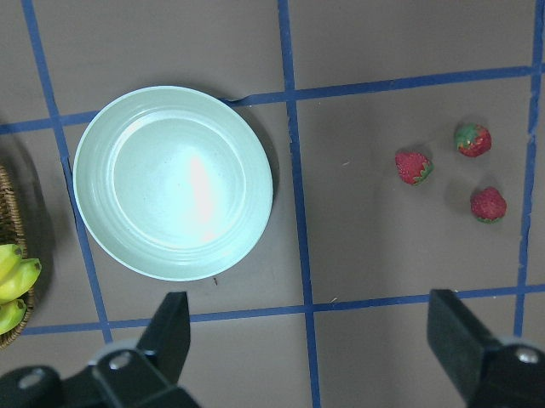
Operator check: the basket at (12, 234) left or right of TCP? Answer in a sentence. In the photo, the basket at (12, 234) is found to the left of the gripper.
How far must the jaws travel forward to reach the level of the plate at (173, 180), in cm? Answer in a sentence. The along-axis distance from the fingertips to the plate at (173, 180) works out to 25.5cm.
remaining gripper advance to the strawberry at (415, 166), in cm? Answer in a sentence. The strawberry at (415, 166) lies ahead of the gripper tips, along the gripper axis, by 23.6cm.
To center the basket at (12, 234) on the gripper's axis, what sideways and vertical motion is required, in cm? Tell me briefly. It's 29.4cm left and 4.6cm down.
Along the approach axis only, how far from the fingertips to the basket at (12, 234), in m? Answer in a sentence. Moving straight along its axis, the tool tip reaches the level of the basket at (12, 234) after 0.242m.
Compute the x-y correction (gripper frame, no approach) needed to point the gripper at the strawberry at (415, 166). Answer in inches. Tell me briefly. It's 4.5in right and 1.1in up.
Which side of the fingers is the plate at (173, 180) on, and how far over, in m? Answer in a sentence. The side offset from the fingertips to the plate at (173, 180) works out to 0.126m left.
